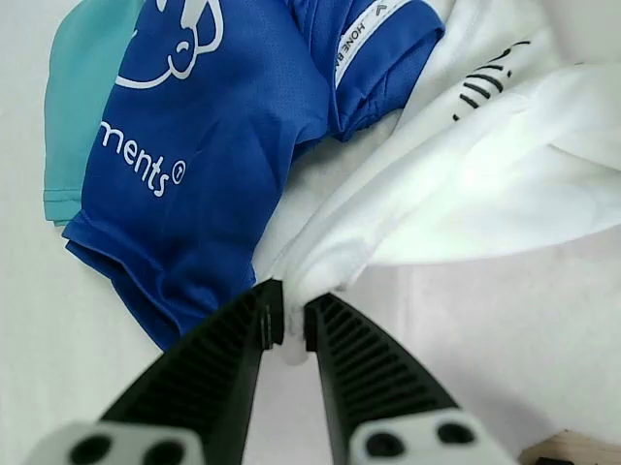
Measure the spot at pixel 296,428 to the teal shirt at 68,116, straight line. Use centimeters. Answer in JSON.

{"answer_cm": 22.9}

Tell me the distance from the camera to the teal shirt at 68,116. Use centimeters. Answer in JSON.

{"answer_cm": 26.8}

How far do you reckon the blue shirt at 204,164 is from the spot at pixel 329,243? Use centimeters. Answer in JSON.

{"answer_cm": 8.9}

